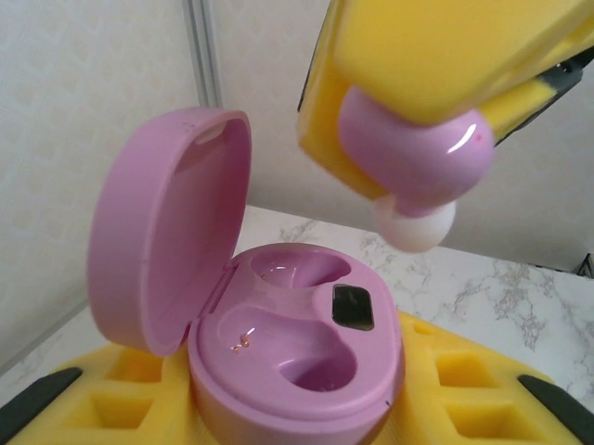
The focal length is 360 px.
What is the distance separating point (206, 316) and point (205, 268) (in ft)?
0.07

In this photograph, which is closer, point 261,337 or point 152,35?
point 261,337

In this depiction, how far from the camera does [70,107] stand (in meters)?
0.49

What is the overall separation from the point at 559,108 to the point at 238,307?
63.0 centimetres

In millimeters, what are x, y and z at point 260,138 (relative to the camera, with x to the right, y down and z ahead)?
(-73, -176, 764)

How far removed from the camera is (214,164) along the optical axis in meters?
0.08

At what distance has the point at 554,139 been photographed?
21.48 inches

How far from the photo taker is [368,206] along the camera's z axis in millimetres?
742

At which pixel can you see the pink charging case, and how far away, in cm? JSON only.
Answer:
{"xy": [302, 348], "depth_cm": 6.5}

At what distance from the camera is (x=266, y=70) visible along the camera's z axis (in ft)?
2.23

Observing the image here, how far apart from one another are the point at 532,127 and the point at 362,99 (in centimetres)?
63.3

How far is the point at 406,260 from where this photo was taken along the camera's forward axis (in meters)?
0.61

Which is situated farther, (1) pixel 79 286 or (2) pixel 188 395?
(1) pixel 79 286

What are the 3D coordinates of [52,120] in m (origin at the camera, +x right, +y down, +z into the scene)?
(-0.318, -0.133, 0.469)

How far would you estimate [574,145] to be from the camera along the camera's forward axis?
1.769ft

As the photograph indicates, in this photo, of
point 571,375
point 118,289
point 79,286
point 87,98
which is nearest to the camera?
point 118,289

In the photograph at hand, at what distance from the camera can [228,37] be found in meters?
0.68
